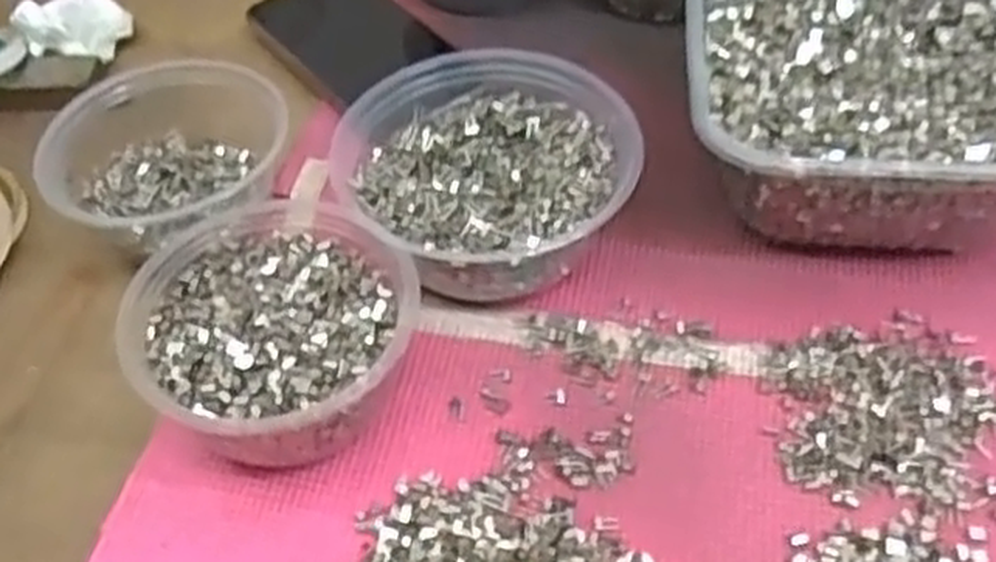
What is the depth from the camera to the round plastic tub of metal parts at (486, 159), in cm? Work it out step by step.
Edges: (329, 175), (641, 175)
True span across the line of sight: about 14.8 cm
Apparent span = 641 - 329 = 312 px
Focal length: about 1050 px
Depth = focal length * true span / apparent span = 1050 * 14.8 / 312 = 49.8 cm
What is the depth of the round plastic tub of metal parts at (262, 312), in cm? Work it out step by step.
Edges: (115, 327), (416, 327)
True span across the line of sight: about 12.7 cm
Apparent span = 416 - 115 = 301 px
Depth = focal length * true span / apparent span = 1050 * 12.7 / 301 = 44.3 cm
